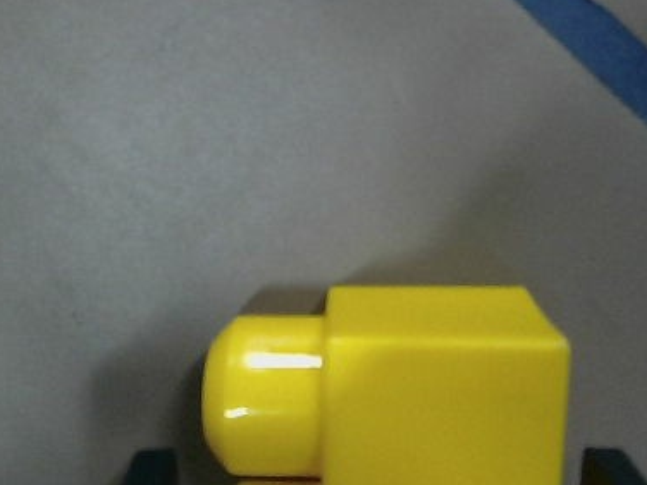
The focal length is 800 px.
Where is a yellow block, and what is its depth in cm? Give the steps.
Location: (417, 398)
Edge pixels: (210, 442), (561, 442)
Span in the image = 561 - 210 = 351 px
Actual span: about 5.8 cm
Distance = focal length * actual span / span in the image = 800 * 5.8 / 351 = 13.2 cm
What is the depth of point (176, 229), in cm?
15.1
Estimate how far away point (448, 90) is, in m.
0.15
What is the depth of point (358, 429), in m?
0.13
